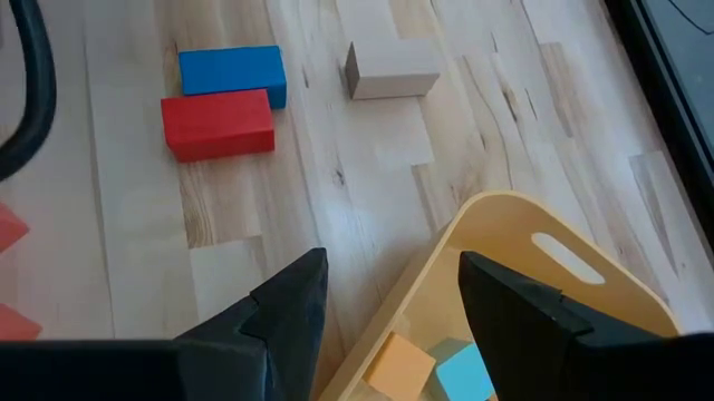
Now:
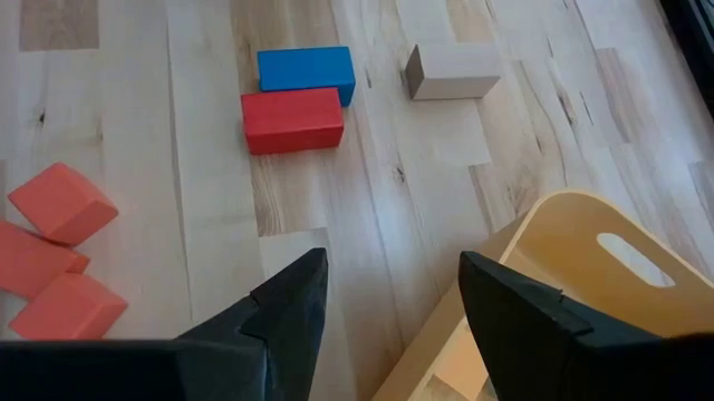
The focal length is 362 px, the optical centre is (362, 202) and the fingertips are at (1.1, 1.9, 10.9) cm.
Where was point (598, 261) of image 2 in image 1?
[535, 258]
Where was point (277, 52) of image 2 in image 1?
[201, 53]
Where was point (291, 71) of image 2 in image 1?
[216, 73]
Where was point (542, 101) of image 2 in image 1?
[486, 98]
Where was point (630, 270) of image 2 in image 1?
[564, 267]
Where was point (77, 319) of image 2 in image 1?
out of view
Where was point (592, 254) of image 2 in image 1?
[529, 252]
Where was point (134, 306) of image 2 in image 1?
[48, 331]
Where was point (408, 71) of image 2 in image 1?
[347, 70]
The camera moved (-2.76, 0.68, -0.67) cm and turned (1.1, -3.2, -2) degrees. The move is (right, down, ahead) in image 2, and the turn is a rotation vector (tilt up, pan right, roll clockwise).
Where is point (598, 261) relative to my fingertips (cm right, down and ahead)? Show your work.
Same point in image 1: (535, 258)
Lens distortion: small
With the camera's turn undone = (535, 258) rotated by (-1.1, 3.2, 2) degrees = (559, 273)
Parallax in x = 559 − 598 = -39 px
Pixels from centre = 559 − 362 = 197 px
Depth = (focal length × move right − pixels from centre × move ahead) ÷ parallax = (362 × (-2.76) − 197 × (-0.67)) ÷ (-39) = (-999.12 − (-131.99)) ÷ (-39) = -867.13 ÷ (-39) = 22.2 cm
Right of the camera = (x − centre x) × depth ÷ focal length = (598 − 362) × 22.2 ÷ 362 = 14.5 cm
Down from the camera = (y − centre y) × depth ÷ focal length = (261 − 202) × 22.2 ÷ 362 = 3.6 cm
From the fingertips = (right, down, depth) − fingertips = (14.5, 3.6, 22.2) − (1.1, 1.9, 10.9) = (13.4, 1.7, 11.3) cm
Would the fingertips close on that exact spot? no
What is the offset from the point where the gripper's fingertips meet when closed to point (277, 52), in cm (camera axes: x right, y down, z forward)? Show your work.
Same point in image 1: (201, 53)
Lens distortion: small
With the camera's turn undone = (201, 53) rotated by (-1.1, 3.2, 2) degrees = (231, 59)
Parallax in x = 231 − 277 = -46 px
Pixels from centre = 231 − 362 = -131 px
Depth = (focal length × move right − pixels from centre × move ahead) ÷ parallax = (362 × (-2.76) − (-131) × (-0.67)) ÷ (-46) = (-999.12 − 87.77) ÷ (-46) = -1086.89 ÷ (-46) = 23.6 cm
Right of the camera ≈ -5.7 cm
Down from the camera ≈ -9.9 cm
From the fingertips = (right, down, depth) − fingertips = (-5.7, -9.9, 23.6) − (1.1, 1.9, 10.9) = (-6.8, -11.8, 12.7) cm
Would the fingertips close on that exact spot? no
